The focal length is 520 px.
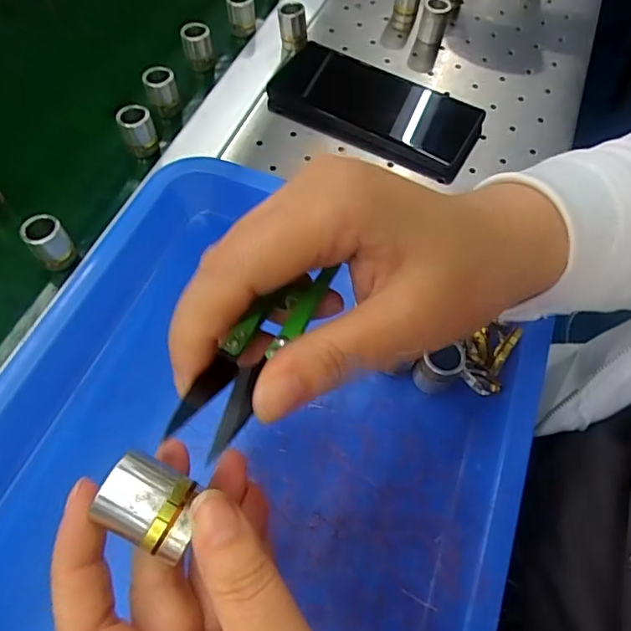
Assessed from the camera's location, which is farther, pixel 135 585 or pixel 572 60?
pixel 572 60

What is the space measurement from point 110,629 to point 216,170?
0.267m

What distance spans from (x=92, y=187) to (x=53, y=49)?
28.4cm

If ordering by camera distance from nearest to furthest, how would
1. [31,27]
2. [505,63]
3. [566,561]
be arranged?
[566,561]
[505,63]
[31,27]

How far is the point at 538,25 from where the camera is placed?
484 millimetres

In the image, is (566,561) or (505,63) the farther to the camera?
(505,63)

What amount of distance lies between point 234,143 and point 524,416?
0.279 meters

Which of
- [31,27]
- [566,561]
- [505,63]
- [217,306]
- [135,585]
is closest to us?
[217,306]

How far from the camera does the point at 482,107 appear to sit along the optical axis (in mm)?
426

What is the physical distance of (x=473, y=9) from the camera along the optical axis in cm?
49.5

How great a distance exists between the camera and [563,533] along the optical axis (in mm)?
251

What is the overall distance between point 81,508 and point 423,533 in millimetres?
158

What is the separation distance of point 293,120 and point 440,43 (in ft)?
0.546

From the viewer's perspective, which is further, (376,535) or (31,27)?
(31,27)

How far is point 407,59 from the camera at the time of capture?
0.487 m

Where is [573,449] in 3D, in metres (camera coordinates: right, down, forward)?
(0.136, 0.071, 0.276)

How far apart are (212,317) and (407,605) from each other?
0.169 m

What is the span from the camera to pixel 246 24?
46.8cm

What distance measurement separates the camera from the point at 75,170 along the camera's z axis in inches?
15.78

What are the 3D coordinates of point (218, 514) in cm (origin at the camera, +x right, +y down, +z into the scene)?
(-2.7, 5.5, 14.6)

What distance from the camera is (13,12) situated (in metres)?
0.536

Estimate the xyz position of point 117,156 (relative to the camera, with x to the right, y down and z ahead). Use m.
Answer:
(-0.148, -0.119, 0.390)

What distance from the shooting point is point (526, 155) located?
0.403 metres
